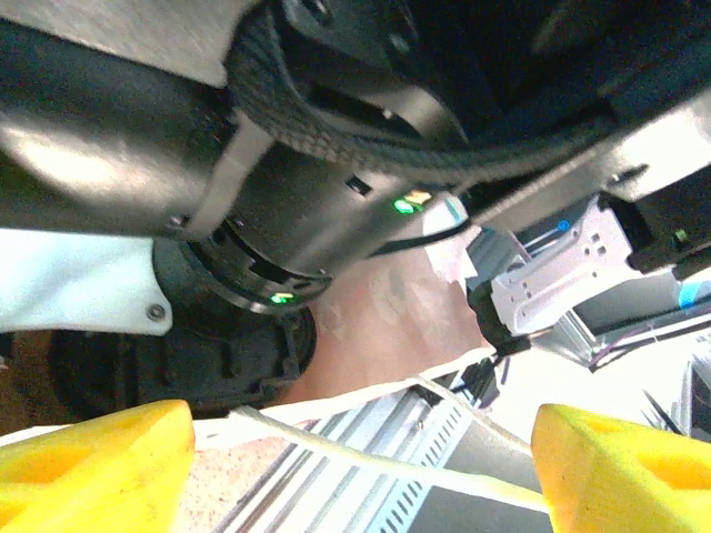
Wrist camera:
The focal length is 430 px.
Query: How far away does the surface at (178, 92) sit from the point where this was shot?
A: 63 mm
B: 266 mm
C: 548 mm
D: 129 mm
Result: A
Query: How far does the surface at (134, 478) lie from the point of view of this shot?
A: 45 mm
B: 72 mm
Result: B
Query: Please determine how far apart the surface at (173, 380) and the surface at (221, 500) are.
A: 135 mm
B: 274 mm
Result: B
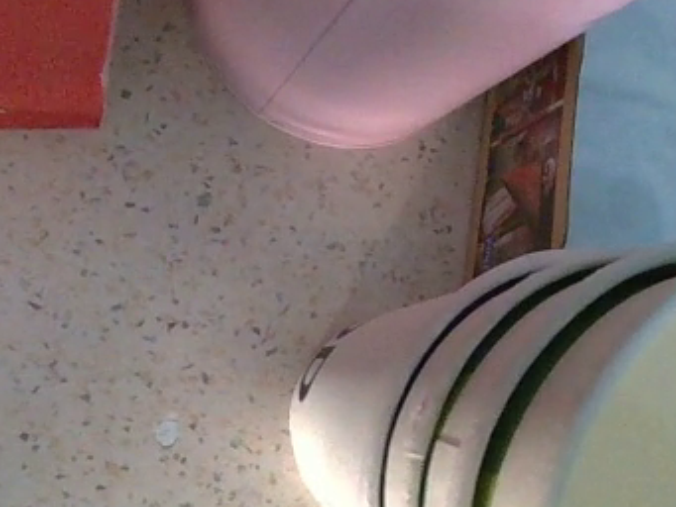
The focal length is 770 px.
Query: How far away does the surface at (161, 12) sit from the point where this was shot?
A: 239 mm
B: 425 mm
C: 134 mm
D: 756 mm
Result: A
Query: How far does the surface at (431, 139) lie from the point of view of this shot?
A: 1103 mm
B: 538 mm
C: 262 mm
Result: C
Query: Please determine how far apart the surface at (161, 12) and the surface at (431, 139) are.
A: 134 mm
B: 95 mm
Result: B
